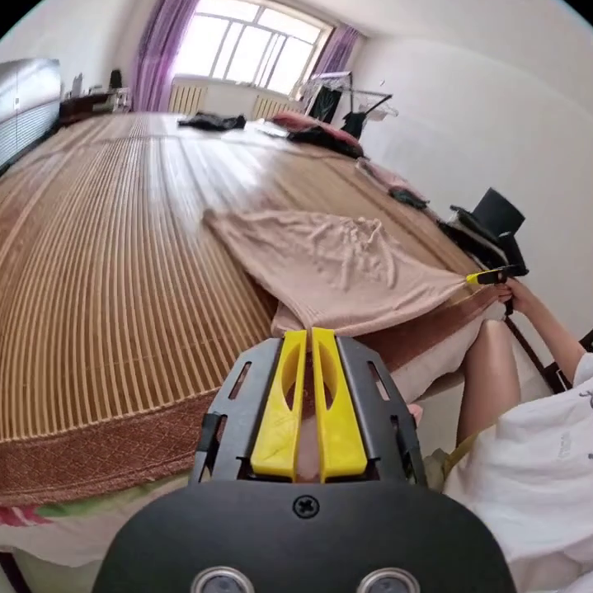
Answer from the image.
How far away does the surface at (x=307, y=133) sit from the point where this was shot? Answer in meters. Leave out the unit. 1.55
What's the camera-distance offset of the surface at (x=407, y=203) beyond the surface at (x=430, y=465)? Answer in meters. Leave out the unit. 0.80
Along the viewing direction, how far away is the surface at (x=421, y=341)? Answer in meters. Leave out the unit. 0.49
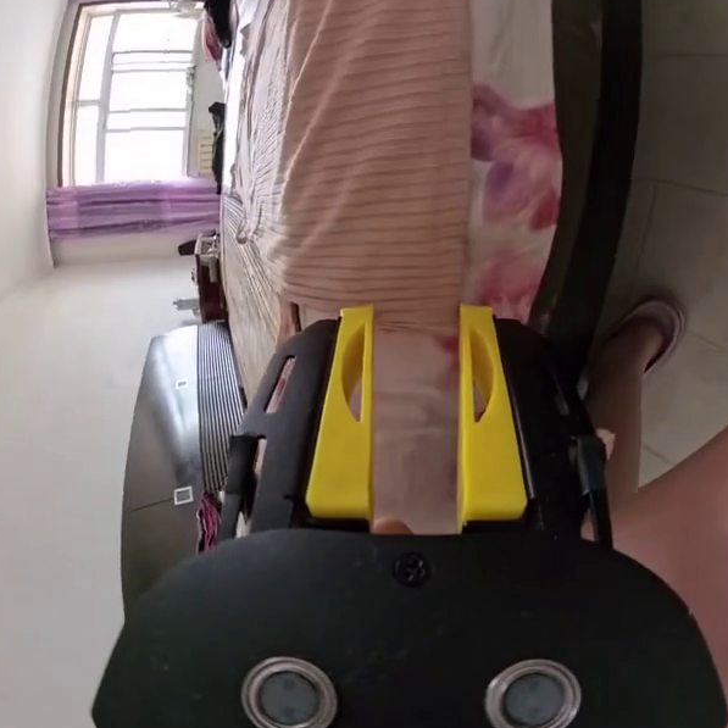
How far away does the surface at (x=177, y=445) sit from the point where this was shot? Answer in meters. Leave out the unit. 1.71
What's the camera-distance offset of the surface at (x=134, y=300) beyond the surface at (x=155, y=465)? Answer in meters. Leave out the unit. 1.79
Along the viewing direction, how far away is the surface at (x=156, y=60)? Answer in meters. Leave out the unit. 3.07
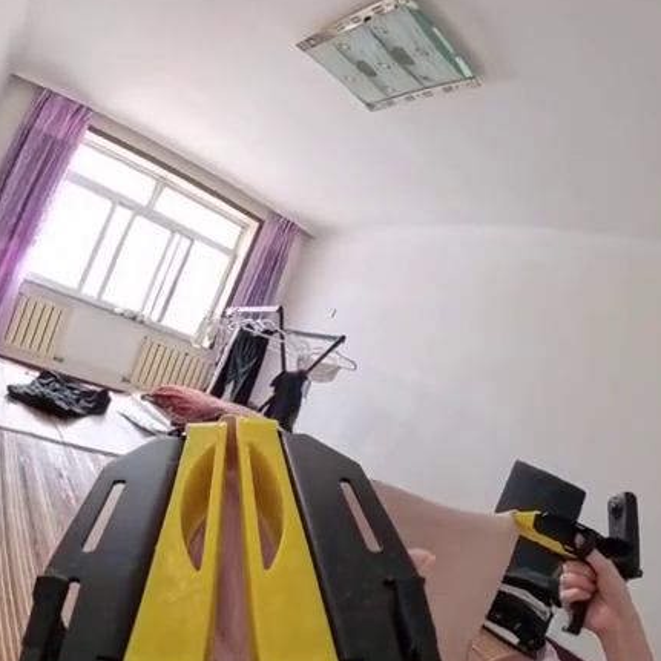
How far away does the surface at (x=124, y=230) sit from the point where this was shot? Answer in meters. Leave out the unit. 4.96
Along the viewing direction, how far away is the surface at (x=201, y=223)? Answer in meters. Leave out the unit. 5.60
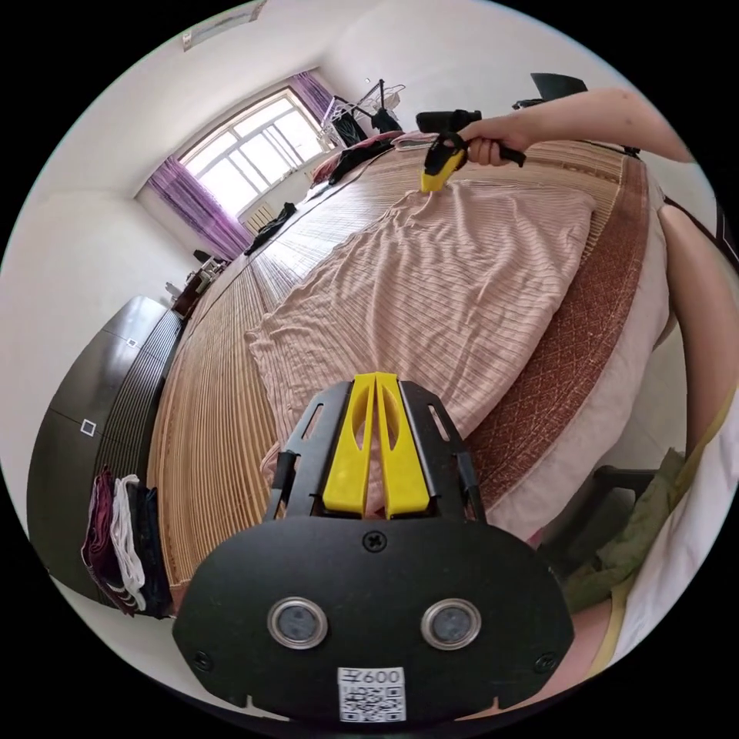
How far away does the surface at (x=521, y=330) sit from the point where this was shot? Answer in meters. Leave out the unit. 0.18
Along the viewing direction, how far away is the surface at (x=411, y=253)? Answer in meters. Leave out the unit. 0.32
